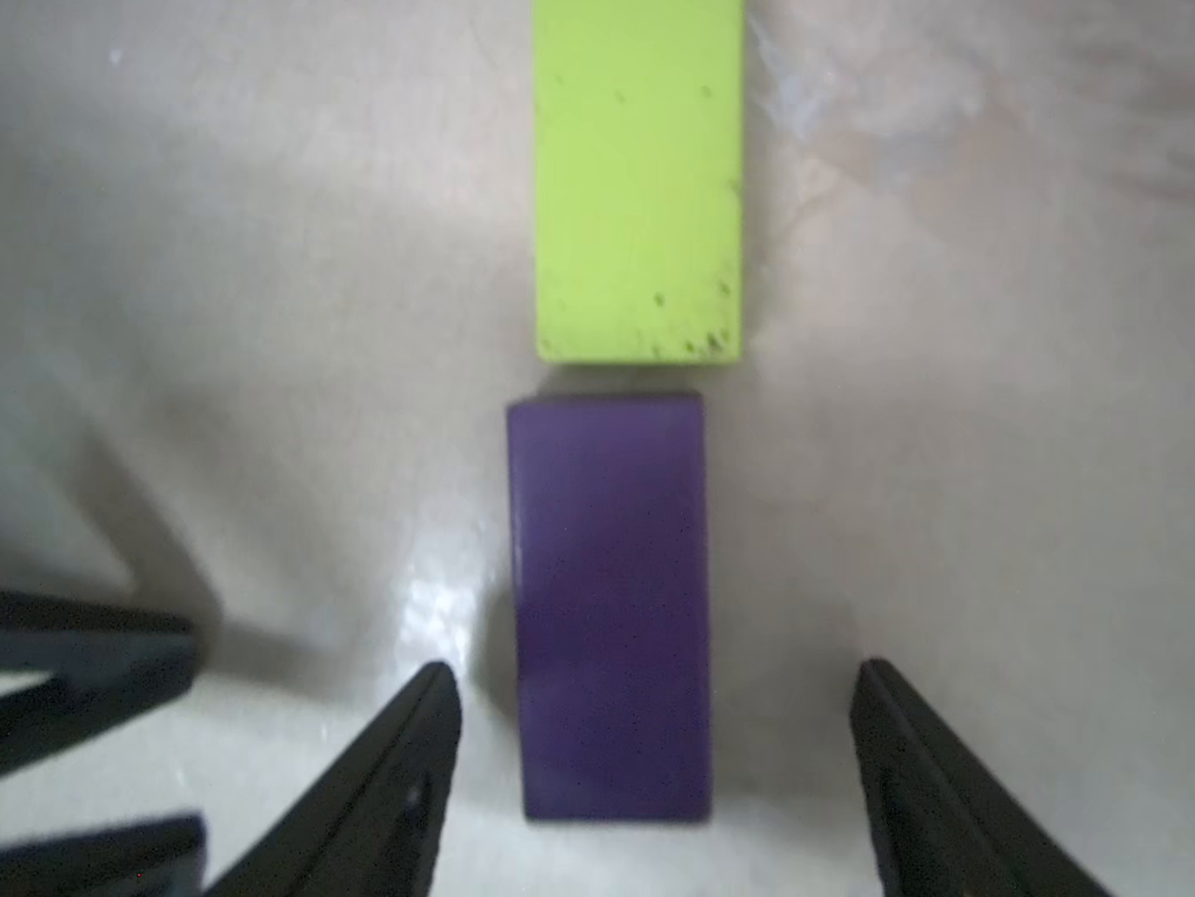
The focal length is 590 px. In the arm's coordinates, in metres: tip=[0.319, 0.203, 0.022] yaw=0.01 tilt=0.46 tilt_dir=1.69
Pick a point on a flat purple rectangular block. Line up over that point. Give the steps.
Flat purple rectangular block: pixel (610, 603)
Where the gripper would land: (659, 705)
Error right in the image ≈ -0.007 m
Error up in the image ≈ 0.018 m
Image right, in the arm's axes = (cos(yaw), sin(yaw)) = (cos(0.01), sin(0.01)) = (1.000, 0.010)
Image up, in the arm's axes = (-sin(yaw), cos(yaw)) = (-0.010, 1.000)
Move = error right × image right + error up × image up = -0.007 × (1.000, 0.010) + 0.018 × (-0.010, 1.000) = (-0.007, 0.018) m
Target = tip + move = (0.319, 0.203) + (-0.007, 0.018) = (0.312, 0.221) m
Length of the move = √((-0.007)² + 0.018²) = 0.019 m
Lined up before the move (within 0.02 m)? 0.019 < 0.02, so yes
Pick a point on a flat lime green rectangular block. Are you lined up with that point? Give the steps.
Flat lime green rectangular block: pixel (641, 124)
Where the gripper would land: (659, 705)
Error right in the image ≈ -0.002 m
Error up in the image ≈ 0.083 m
Image right, in the arm's axes = (cos(yaw), sin(yaw)) = (cos(0.01), sin(0.01)) = (1.000, 0.010)
Image up, in the arm's axes = (-sin(yaw), cos(yaw)) = (-0.010, 1.000)
Move = error right × image right + error up × image up = -0.002 × (1.000, 0.010) + 0.083 × (-0.010, 1.000) = (-0.003, 0.083) m
Target = tip + move = (0.319, 0.203) + (-0.003, 0.083) = (0.316, 0.286) m
Length of the move = √((-0.003)² + 0.083²) = 0.083 m
Lined up (within 0.02 m)? 0.083 ≥ 0.02, so no
